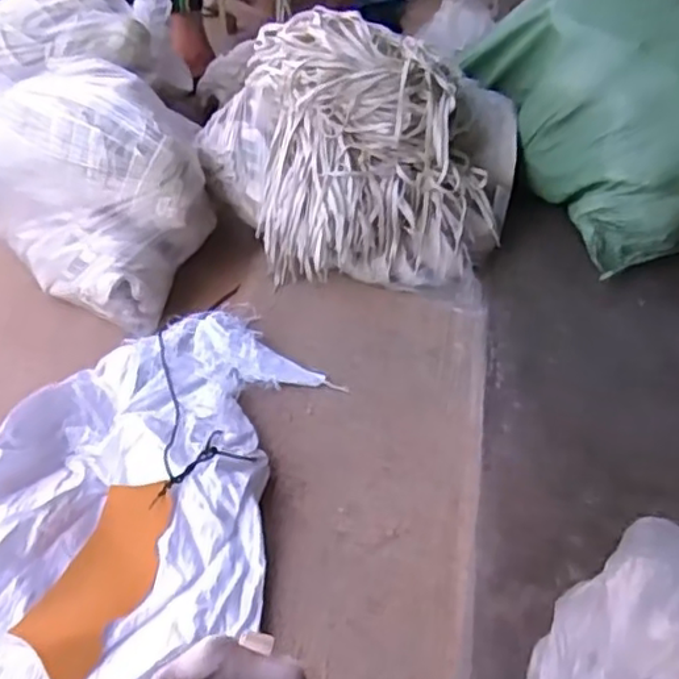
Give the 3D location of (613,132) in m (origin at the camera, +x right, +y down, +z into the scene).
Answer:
(0.432, -0.326, 1.194)

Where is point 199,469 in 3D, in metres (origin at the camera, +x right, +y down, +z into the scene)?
(-0.169, 0.156, 0.916)

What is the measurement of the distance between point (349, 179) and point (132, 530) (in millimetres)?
623

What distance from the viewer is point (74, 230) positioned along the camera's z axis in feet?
4.055

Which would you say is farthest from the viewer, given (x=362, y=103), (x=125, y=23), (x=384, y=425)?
(x=125, y=23)

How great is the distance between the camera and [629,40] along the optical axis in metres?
1.186

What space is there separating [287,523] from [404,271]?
47.7 centimetres

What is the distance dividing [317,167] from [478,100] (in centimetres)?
38.1

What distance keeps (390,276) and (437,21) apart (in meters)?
0.990

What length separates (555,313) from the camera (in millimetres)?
1215

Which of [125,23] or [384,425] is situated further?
[125,23]

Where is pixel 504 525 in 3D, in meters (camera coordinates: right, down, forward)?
(0.202, 0.228, 0.932)

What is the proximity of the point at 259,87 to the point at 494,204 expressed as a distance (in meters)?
0.455

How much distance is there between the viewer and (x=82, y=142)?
1191mm

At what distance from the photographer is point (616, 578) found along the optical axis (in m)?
0.711

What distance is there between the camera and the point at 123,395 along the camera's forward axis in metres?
1.087

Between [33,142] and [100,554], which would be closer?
[100,554]

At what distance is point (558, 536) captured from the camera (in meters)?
0.911

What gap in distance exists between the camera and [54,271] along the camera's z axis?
1264 mm

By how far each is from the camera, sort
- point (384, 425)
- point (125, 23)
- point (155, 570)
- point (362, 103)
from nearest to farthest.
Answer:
point (155, 570), point (384, 425), point (362, 103), point (125, 23)

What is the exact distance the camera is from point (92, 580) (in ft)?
2.876

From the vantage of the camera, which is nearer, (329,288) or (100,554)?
(100,554)

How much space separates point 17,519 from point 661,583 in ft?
2.293
